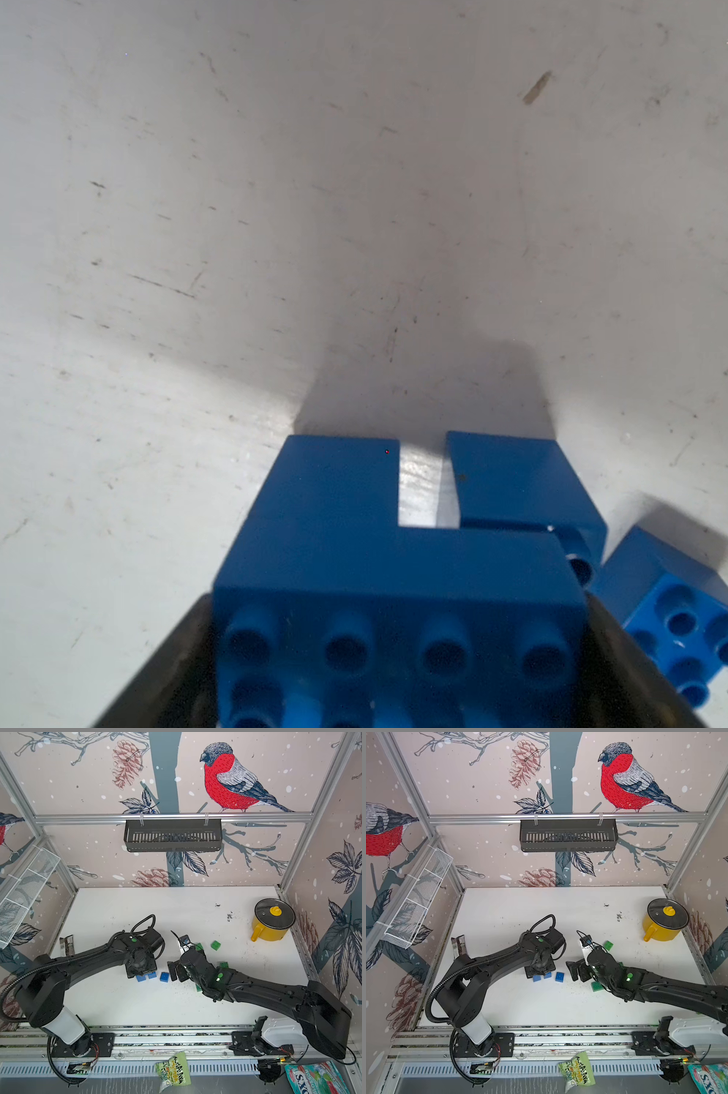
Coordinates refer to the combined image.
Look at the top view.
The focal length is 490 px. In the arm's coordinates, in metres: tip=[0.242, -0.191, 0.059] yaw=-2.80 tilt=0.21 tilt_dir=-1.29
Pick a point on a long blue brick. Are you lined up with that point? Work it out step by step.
Long blue brick: pixel (378, 559)
Where the gripper would land: (392, 614)
Error right in the picture: about -0.002 m
Error up in the picture: about 0.015 m
Picture right, in the arm's axes = (cos(yaw), sin(yaw)) = (cos(-2.80), sin(-2.80)) = (-0.942, -0.335)
Picture up, in the arm's axes = (-sin(yaw), cos(yaw)) = (0.335, -0.942)
Move = error right * picture right + error up * picture up = -0.002 * (-0.942, -0.335) + 0.015 * (0.335, -0.942) = (0.007, -0.013) m
New position = tip + move = (0.242, -0.191) + (0.007, -0.013) = (0.249, -0.204) m
Length of the move = sqrt(0.007^2 + (-0.013)^2) = 0.015 m
Lined up (within 0.02 m)? 0.015 < 0.02, so yes
